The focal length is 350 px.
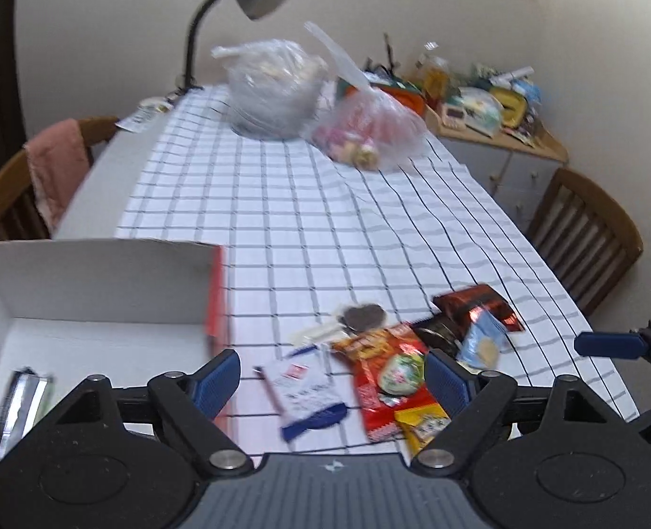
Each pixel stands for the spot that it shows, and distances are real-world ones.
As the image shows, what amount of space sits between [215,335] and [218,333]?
0.73 inches

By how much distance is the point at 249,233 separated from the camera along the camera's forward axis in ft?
1.550

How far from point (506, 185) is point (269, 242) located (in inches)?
35.49

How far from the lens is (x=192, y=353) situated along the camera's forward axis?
321 millimetres

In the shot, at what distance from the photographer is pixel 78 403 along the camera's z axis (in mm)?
73

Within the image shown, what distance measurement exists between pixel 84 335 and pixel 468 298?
42.3cm

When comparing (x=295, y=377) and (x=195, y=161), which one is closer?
(x=295, y=377)

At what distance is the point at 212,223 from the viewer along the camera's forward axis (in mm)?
477

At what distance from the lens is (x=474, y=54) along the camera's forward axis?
1.013m

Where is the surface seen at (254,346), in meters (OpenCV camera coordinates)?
(-0.071, 0.082, 0.344)

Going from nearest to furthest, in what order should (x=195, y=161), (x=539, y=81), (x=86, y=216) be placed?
(x=86, y=216) < (x=195, y=161) < (x=539, y=81)

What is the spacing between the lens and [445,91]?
0.922 metres

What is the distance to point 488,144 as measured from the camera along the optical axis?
0.919 m

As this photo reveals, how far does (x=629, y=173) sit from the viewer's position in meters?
0.768

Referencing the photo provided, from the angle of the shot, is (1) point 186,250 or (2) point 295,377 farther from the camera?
(2) point 295,377

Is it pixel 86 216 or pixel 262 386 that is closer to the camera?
pixel 262 386

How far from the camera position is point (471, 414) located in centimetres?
7.4

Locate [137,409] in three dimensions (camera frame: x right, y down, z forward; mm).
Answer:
(-52, 40, 82)

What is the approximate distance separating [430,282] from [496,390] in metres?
0.383

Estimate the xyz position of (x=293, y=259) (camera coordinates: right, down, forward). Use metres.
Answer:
(-0.040, -0.007, 0.448)

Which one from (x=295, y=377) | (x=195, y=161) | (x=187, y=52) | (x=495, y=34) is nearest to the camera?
(x=295, y=377)

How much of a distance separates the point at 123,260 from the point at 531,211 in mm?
1278

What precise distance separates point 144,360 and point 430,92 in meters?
0.971
